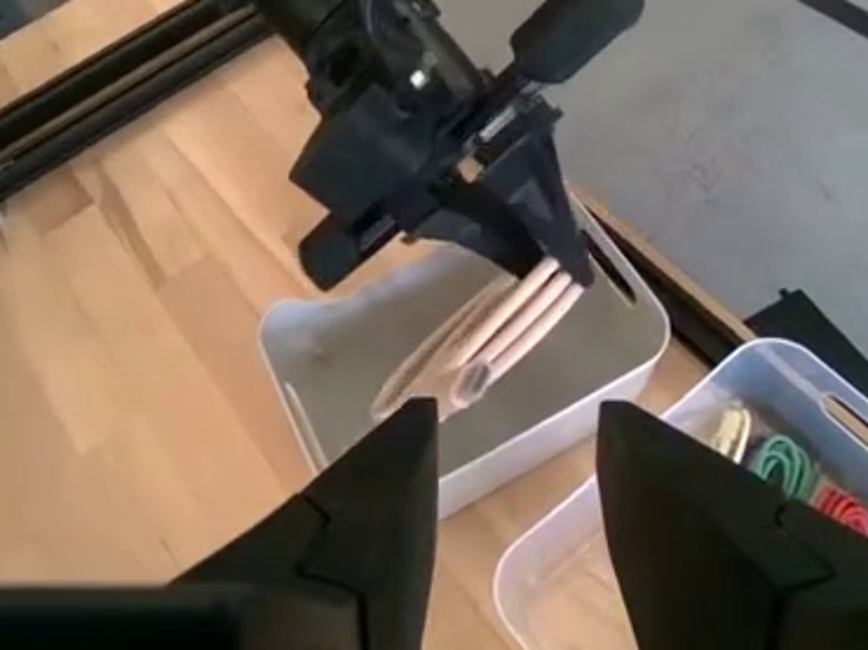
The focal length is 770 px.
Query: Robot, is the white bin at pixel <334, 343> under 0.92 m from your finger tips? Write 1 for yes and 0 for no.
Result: 1
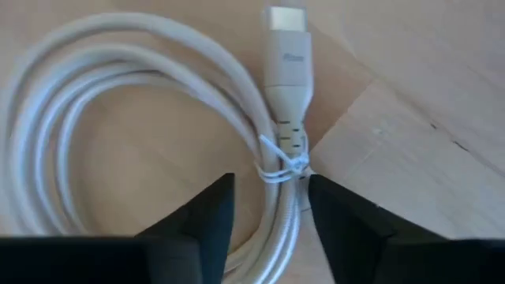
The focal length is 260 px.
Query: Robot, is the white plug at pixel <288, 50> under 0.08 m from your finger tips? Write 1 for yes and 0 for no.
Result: 1
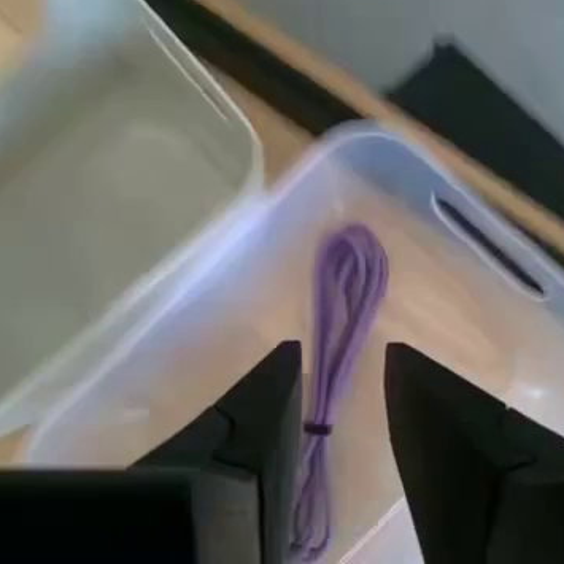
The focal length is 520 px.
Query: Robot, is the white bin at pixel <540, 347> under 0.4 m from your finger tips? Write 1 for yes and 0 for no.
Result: 1
